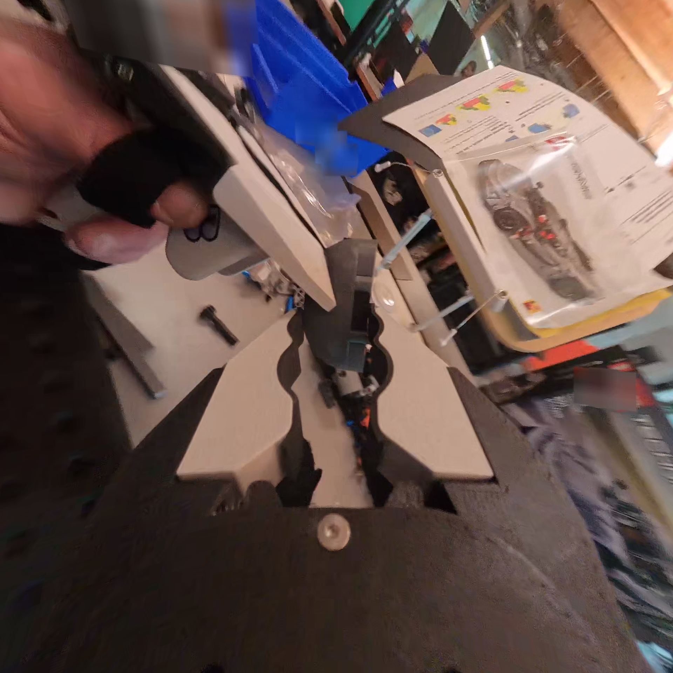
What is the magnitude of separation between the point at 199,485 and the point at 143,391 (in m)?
0.17

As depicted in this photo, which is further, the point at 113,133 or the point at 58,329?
the point at 58,329

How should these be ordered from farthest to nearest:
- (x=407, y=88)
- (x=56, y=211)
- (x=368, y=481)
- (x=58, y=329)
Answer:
(x=407, y=88), (x=368, y=481), (x=58, y=329), (x=56, y=211)

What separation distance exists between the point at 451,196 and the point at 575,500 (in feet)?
1.67

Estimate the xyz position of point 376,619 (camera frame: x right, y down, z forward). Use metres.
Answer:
(0.006, 0.040, 0.040)

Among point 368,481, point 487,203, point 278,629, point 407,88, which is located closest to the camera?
point 278,629

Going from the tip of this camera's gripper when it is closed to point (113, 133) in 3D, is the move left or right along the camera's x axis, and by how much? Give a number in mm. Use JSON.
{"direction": "left", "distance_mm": 82}

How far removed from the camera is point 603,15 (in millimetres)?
4360

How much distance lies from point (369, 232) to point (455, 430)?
0.60 m

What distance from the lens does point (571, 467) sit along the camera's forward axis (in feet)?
1.48

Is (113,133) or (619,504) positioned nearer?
(113,133)

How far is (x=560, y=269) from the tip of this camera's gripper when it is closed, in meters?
0.35

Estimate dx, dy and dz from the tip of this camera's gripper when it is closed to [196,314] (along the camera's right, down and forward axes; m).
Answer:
(-0.121, -0.004, 0.090)

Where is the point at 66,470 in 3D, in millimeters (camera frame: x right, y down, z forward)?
(-130, 64, 136)

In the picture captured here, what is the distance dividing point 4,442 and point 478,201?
1.542 ft

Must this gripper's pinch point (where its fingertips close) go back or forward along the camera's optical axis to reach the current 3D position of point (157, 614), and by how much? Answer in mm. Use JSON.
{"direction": "back", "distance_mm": 112}

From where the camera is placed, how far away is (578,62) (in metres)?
4.71

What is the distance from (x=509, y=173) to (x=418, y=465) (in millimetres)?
454

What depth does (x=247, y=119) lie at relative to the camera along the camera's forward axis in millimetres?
387

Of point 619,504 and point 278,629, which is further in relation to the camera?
point 619,504

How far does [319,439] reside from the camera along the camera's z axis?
28.1 cm

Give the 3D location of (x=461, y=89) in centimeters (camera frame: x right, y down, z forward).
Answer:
(21.7, -42.8, 48.8)

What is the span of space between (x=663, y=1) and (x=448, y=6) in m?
4.57

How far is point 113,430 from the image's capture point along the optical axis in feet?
0.52

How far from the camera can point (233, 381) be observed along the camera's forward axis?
0.285ft

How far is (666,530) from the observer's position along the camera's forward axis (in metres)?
0.39

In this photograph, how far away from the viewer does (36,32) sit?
9.7 centimetres
